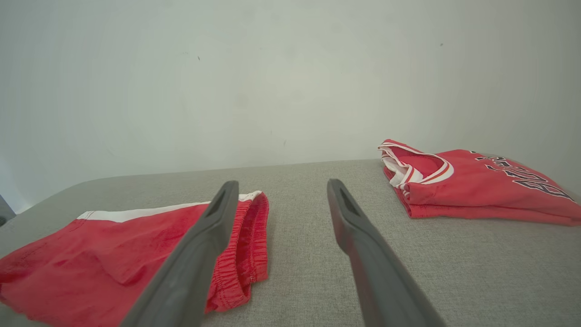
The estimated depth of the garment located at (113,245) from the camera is 25cm.
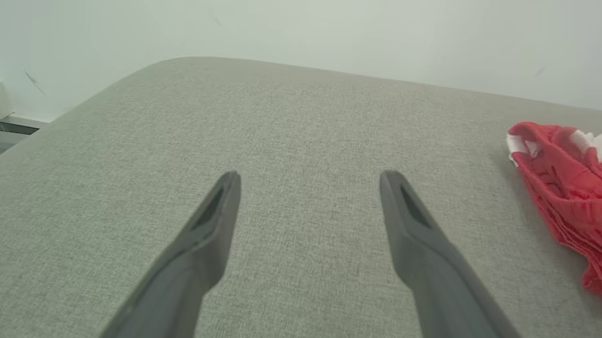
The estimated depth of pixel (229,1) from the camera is 63cm.
